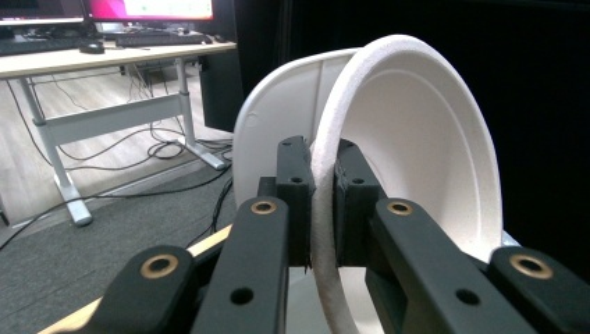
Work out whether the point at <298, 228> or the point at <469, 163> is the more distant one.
the point at <469, 163>
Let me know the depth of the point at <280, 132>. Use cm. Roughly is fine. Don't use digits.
sixteen centimetres
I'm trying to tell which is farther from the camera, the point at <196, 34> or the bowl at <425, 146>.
the point at <196, 34>
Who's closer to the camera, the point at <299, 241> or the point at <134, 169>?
the point at <299, 241>
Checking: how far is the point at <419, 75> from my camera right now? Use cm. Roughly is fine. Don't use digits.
seventeen centimetres
